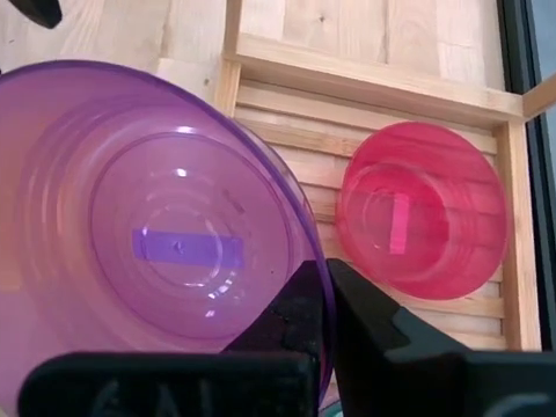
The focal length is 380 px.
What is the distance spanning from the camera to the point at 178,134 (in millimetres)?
122

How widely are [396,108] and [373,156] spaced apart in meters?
0.06

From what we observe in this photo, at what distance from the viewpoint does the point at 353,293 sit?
80 millimetres

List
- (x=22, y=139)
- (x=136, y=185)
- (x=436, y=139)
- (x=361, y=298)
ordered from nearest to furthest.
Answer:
(x=361, y=298) → (x=22, y=139) → (x=136, y=185) → (x=436, y=139)

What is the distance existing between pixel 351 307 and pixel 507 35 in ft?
1.27

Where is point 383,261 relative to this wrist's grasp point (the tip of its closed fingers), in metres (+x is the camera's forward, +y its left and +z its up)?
(0.162, -0.066, -0.019)

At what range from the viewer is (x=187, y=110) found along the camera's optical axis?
113 mm

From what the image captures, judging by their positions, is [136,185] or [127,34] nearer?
[136,185]

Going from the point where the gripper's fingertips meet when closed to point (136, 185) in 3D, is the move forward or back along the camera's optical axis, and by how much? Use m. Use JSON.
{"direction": "forward", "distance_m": 0.024}

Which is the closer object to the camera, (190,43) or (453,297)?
(453,297)

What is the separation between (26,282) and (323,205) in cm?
19.4

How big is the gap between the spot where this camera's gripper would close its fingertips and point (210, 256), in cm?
4.3

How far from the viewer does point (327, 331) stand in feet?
0.28

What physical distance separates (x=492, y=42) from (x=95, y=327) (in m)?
0.40

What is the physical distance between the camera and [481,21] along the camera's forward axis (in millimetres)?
352

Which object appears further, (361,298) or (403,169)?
(403,169)

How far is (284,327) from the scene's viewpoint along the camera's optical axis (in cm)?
6.5

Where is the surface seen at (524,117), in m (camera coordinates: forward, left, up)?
(0.300, -0.200, 0.074)

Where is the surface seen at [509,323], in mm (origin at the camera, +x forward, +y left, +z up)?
(273, -171, -86)

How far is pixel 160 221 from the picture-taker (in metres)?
0.14

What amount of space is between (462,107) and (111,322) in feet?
0.95

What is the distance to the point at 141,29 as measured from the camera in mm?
289

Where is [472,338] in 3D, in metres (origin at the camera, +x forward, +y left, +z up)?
(0.270, -0.142, -0.095)

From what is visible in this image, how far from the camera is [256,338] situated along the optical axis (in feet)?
0.20

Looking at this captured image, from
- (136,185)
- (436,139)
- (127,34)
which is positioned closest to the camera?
(136,185)

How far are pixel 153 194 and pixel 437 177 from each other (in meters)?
0.23

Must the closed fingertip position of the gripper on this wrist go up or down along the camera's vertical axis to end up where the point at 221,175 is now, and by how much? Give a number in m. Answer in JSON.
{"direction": "up", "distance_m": 0.031}
